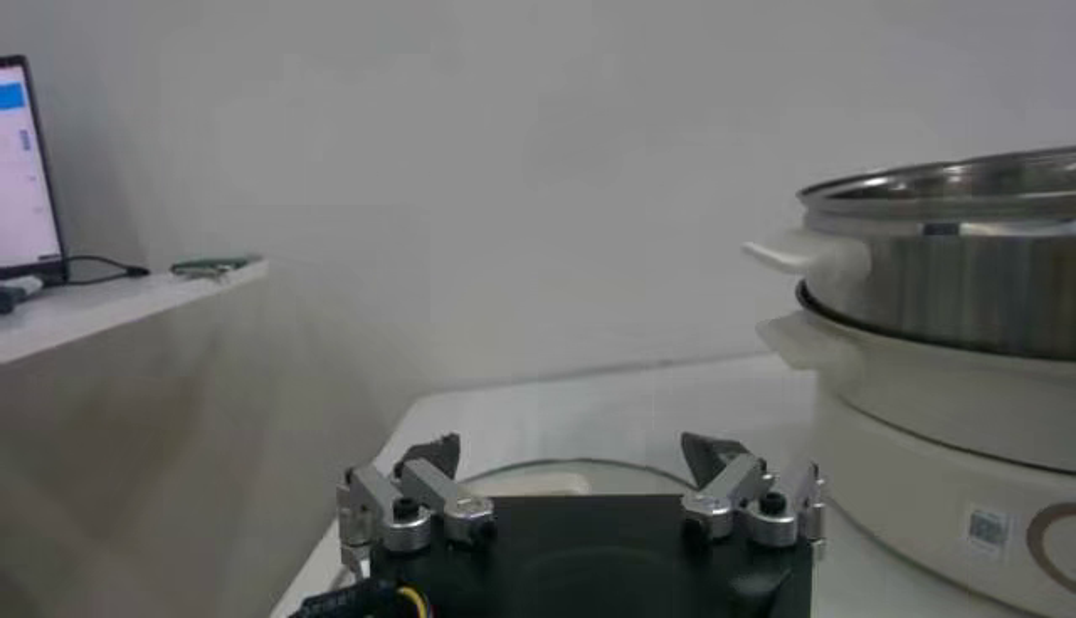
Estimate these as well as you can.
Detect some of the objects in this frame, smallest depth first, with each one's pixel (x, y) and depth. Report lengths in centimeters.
white electric steamer pot: [935, 324], 27.0 cm
white shelf: [51, 319], 39.2 cm
laptop: [31, 240], 62.6 cm

